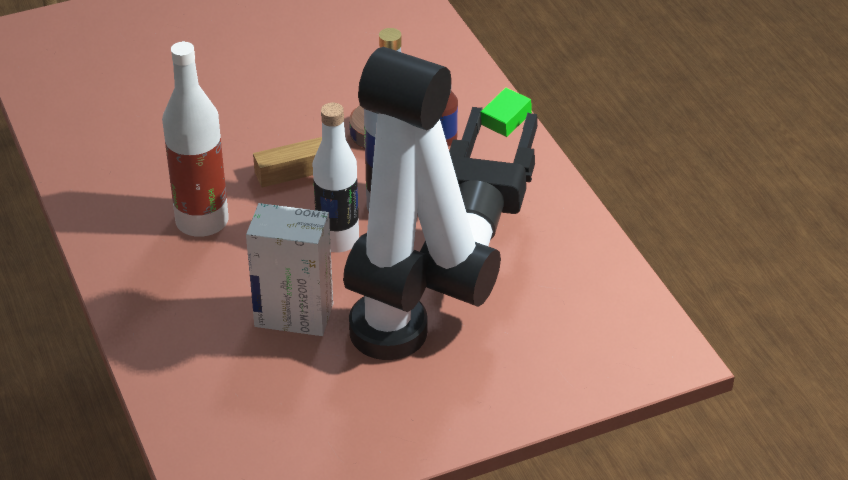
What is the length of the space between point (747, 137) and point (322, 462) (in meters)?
1.865

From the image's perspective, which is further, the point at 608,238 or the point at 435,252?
the point at 608,238

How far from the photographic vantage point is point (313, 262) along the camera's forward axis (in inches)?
88.48

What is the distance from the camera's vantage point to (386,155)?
7.023 feet

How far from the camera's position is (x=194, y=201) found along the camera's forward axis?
2.438m

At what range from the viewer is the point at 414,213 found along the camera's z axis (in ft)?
7.214

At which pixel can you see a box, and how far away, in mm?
(290,269), 2264 mm

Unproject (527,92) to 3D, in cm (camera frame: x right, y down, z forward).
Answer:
(23.0, -32.7, 389.2)

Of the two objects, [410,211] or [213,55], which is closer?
[410,211]

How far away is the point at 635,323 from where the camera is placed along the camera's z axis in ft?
7.731

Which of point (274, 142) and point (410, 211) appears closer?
point (410, 211)

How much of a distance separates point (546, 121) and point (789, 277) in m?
0.667

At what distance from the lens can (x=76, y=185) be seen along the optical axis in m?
2.564

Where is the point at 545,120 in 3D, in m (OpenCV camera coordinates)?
(0.264, -0.260, 3.819)

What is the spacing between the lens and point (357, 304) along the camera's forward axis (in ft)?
7.655

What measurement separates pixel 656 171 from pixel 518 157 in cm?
134.8

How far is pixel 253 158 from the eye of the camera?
2.566m

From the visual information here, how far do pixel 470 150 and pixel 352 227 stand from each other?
0.642 ft
